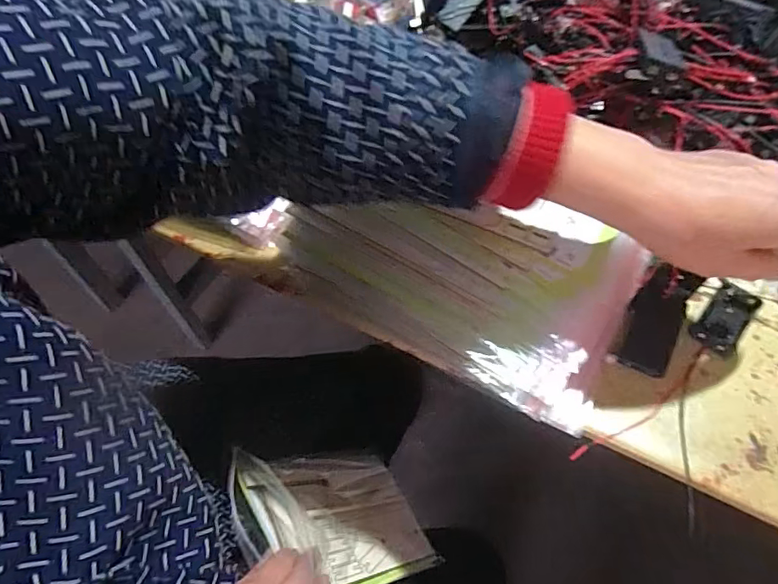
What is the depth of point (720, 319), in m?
0.388
